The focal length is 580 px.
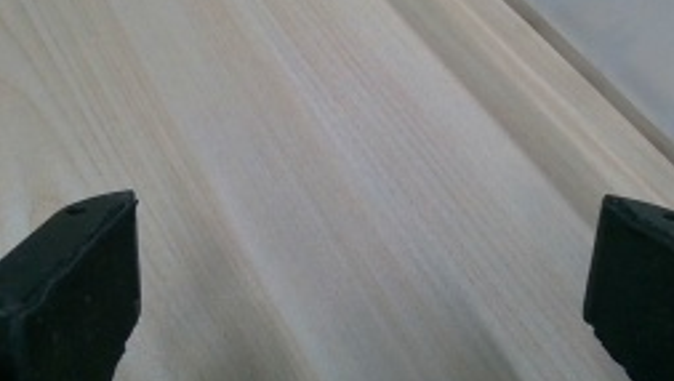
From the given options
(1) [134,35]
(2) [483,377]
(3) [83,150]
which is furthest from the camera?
(1) [134,35]

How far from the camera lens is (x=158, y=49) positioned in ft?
0.534

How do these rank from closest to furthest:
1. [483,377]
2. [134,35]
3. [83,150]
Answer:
[483,377]
[83,150]
[134,35]

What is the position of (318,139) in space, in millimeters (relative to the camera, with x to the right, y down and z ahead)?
(-5, -13, 149)

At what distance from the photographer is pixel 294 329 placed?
0.410 ft

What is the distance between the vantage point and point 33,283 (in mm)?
64

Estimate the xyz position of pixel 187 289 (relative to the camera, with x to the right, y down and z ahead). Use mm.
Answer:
(-33, 22, 128)

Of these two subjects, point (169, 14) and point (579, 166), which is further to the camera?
point (169, 14)

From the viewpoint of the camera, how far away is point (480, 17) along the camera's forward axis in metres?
0.173

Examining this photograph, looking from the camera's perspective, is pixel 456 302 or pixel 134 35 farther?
pixel 134 35

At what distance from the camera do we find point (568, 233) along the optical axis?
13.9 centimetres

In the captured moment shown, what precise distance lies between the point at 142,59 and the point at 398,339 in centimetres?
10.3

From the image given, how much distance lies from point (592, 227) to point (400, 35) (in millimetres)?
74

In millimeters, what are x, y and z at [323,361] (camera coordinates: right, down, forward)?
(-3, 36, 122)

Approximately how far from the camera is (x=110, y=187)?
0.140 meters

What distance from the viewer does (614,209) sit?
8.9 cm

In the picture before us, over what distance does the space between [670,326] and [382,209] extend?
7.1 cm

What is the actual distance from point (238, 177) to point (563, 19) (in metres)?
0.097

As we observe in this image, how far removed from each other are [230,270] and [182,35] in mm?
75

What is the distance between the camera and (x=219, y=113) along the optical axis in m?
0.153

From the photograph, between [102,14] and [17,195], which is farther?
[102,14]

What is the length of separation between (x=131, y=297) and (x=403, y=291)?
6.3 centimetres

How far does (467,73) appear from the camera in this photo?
16.2 centimetres
